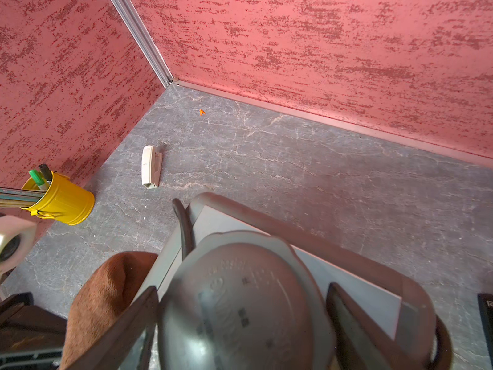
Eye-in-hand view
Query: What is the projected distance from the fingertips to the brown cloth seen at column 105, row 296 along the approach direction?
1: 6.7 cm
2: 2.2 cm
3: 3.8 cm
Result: 3
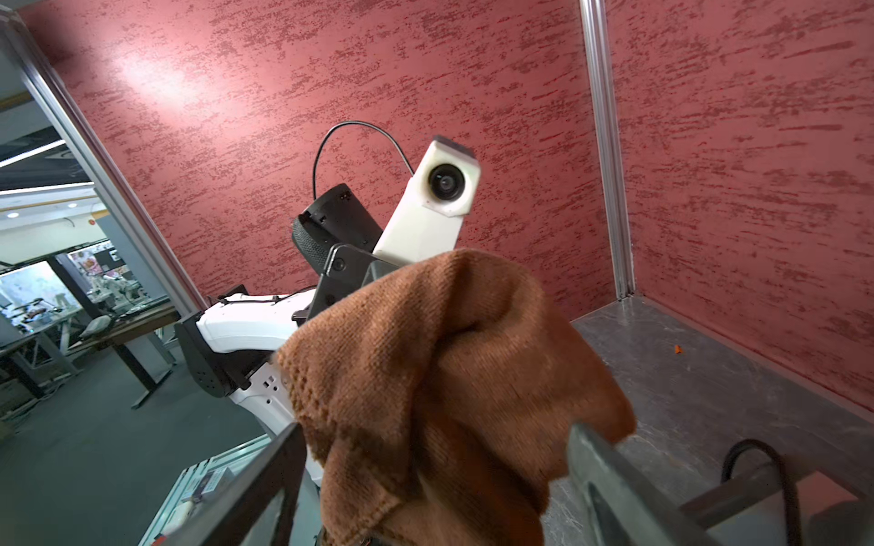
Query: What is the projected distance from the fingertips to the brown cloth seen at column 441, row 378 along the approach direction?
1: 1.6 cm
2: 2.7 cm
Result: 1
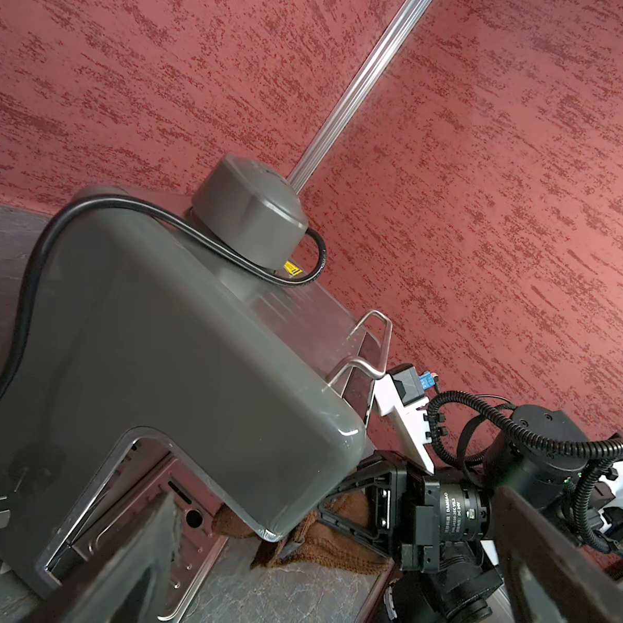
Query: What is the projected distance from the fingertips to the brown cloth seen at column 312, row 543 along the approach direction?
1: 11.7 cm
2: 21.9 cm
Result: 1
